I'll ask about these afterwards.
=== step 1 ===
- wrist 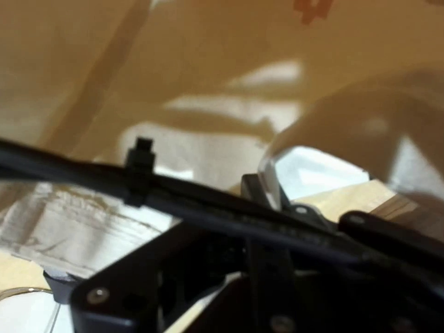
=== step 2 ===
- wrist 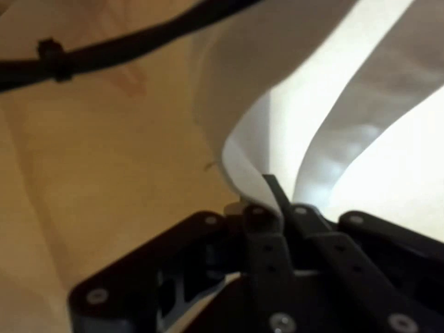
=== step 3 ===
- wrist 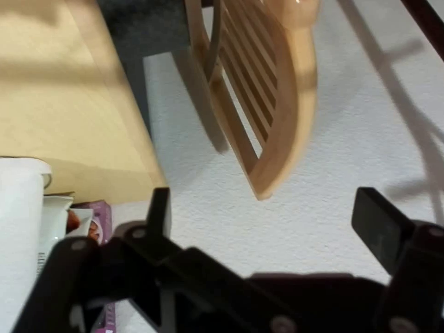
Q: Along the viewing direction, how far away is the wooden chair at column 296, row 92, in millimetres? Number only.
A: 421
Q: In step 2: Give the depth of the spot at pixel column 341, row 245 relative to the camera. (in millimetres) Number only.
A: 103
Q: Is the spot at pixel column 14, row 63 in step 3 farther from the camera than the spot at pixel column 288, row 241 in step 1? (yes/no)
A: yes
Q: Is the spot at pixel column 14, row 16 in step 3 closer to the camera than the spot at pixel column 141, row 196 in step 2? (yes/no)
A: no
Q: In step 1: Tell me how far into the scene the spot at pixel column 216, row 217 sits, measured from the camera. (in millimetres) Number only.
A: 105
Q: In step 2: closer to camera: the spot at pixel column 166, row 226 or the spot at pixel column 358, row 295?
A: spot at pixel column 358, row 295
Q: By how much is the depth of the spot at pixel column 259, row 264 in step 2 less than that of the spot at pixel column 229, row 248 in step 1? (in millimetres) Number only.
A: 30
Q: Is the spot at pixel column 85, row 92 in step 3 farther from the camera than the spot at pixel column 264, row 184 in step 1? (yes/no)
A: yes
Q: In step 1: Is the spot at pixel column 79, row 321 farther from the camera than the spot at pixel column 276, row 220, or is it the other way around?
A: spot at pixel column 276, row 220
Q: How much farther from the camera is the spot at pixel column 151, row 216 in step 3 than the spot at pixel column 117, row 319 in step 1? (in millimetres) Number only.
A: 46
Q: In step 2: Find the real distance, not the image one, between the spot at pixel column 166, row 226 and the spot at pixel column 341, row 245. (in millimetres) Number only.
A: 181
